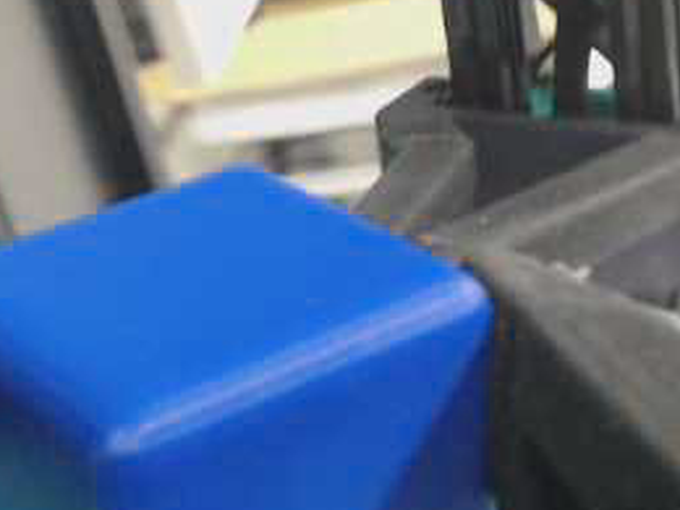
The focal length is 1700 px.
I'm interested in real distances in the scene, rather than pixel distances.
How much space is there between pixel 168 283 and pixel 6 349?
0.055ft

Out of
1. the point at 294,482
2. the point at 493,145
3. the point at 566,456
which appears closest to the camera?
the point at 566,456

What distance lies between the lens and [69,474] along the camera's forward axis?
13.8 cm

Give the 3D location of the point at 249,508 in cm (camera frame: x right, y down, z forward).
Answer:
(-0.8, 2.1, 14.3)

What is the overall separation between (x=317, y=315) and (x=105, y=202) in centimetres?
64.4

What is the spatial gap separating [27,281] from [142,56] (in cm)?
81.5

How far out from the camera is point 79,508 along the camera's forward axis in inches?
5.48

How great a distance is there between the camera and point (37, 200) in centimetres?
71.6

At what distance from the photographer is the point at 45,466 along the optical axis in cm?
14.2

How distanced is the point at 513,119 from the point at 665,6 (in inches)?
1.43

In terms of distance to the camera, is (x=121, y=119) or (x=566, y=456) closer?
(x=566, y=456)

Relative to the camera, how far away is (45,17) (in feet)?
2.399

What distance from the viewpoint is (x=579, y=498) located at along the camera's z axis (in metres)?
0.118

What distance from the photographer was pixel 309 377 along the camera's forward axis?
0.466 ft

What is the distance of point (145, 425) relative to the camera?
0.441 ft

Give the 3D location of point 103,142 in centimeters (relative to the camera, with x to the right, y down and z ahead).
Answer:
(-10.9, -5.2, 77.8)

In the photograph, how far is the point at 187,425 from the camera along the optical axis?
13.6 centimetres

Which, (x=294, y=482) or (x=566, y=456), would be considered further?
(x=294, y=482)

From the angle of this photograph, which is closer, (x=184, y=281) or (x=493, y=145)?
(x=184, y=281)

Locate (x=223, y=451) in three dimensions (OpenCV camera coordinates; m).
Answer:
(-0.009, 0.016, 0.138)

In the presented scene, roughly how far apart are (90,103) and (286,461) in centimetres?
64.0

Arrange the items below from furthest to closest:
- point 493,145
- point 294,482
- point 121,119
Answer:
point 121,119, point 493,145, point 294,482

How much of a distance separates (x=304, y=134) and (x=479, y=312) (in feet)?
6.047
